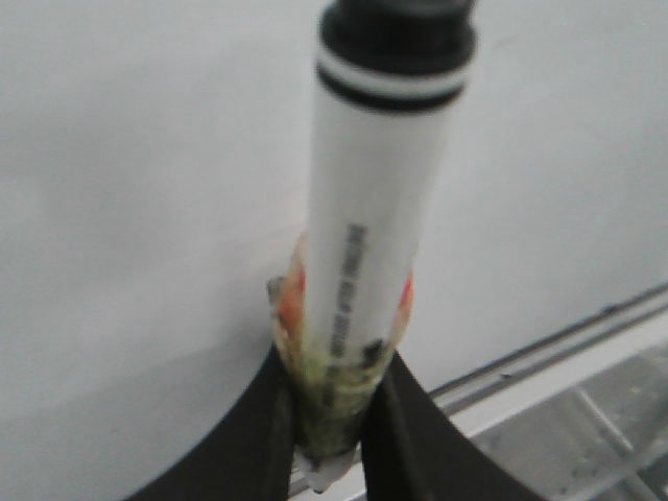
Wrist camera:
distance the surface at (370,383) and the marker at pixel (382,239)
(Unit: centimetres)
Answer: I get 3.4 cm.
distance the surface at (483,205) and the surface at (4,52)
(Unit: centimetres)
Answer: I get 11.2 cm.
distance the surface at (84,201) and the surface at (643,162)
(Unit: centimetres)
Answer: I get 15.7 cm.
